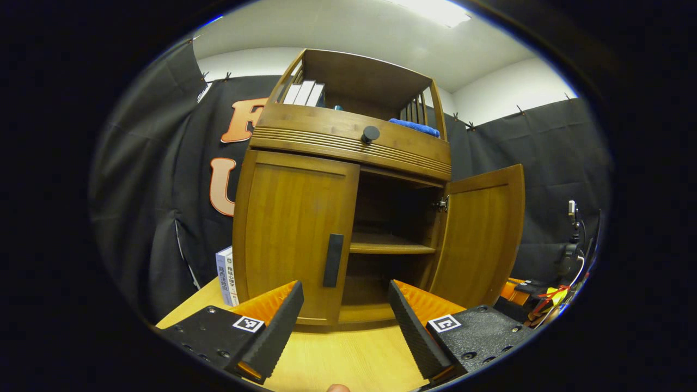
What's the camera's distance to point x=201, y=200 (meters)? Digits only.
0.671
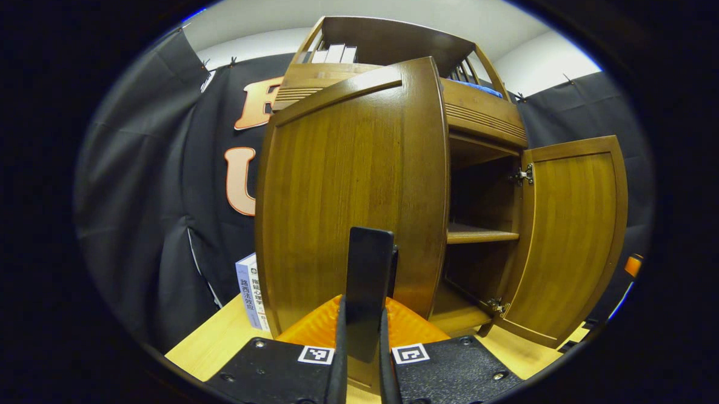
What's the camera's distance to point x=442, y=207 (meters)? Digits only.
0.125
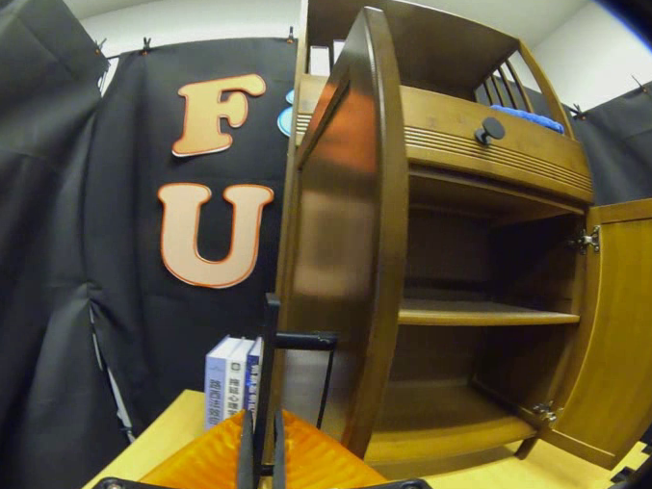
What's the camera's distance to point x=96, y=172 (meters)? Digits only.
0.694
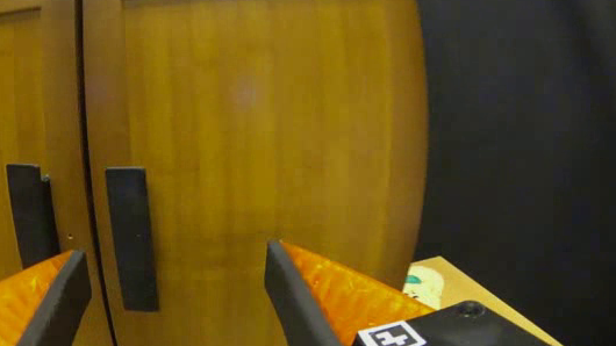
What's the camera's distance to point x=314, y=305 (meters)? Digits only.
0.116
